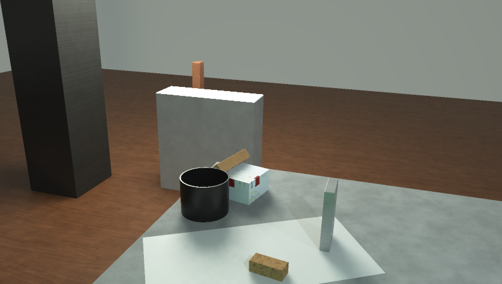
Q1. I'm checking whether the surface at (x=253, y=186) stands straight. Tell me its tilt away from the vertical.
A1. roughly 0°

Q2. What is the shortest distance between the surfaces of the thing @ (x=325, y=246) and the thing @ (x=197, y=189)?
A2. roughly 20.0 cm

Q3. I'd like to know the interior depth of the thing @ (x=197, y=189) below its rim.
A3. roughly 7.4 cm

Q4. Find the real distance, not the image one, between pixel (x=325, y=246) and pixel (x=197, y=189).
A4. roughly 26.4 cm

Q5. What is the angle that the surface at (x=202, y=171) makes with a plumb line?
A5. roughly 0°

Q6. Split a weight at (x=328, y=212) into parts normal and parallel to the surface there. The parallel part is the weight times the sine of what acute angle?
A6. roughly 90°

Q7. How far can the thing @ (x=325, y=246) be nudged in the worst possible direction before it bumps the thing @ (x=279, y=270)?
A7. roughly 9.0 cm

